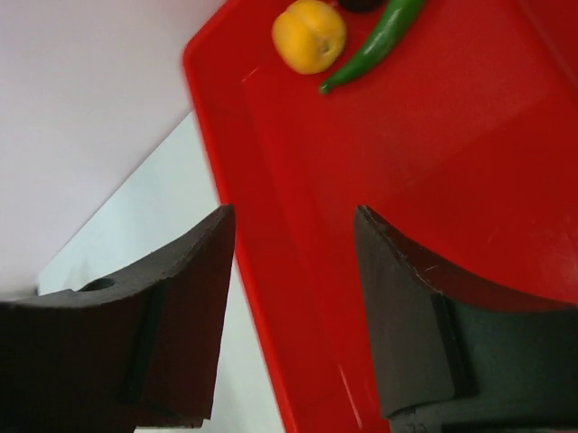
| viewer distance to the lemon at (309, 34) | 35 cm |
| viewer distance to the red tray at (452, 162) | 31 cm |
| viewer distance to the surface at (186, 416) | 9 cm |
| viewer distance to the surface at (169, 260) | 9 cm |
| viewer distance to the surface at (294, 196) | 39 cm |
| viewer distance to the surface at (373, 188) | 35 cm |
